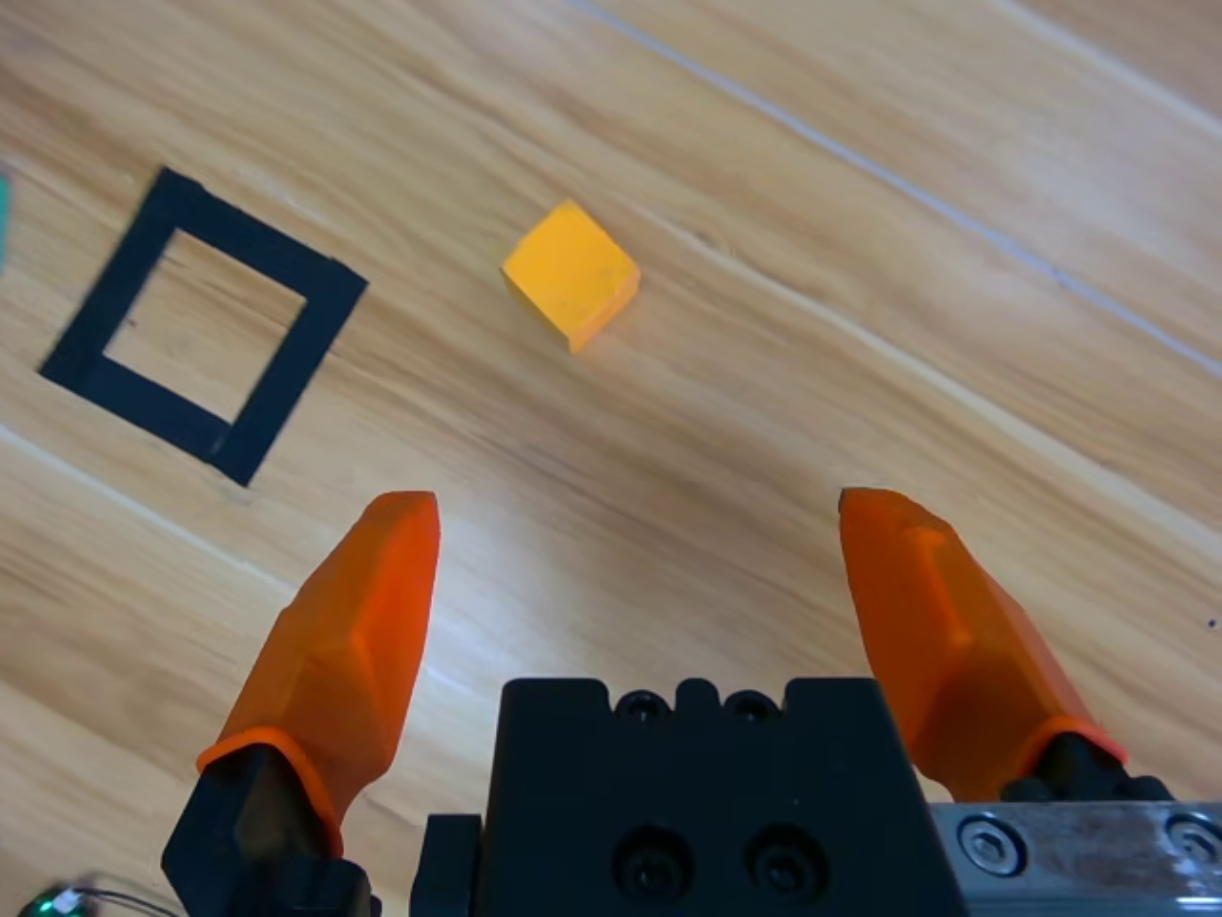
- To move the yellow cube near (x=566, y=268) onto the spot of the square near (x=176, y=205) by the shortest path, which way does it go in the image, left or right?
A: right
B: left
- B
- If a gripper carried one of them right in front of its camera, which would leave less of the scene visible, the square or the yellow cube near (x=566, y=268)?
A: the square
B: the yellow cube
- A
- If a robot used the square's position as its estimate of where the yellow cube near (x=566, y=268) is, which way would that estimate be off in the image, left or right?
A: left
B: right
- A
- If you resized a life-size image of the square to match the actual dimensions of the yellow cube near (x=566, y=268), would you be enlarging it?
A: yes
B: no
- B
